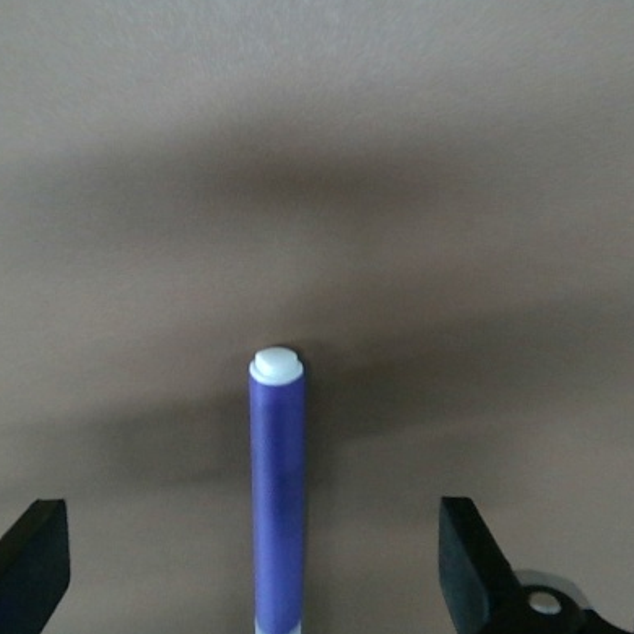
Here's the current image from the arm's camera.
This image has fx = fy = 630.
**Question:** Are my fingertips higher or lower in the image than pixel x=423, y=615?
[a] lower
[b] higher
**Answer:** b

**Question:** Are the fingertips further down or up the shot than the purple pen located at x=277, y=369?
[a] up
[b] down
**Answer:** b

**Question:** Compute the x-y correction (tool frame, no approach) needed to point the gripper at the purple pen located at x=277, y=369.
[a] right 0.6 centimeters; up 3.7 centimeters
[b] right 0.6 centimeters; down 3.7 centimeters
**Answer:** a

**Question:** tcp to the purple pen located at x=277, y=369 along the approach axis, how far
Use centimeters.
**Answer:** 0.6 centimeters.

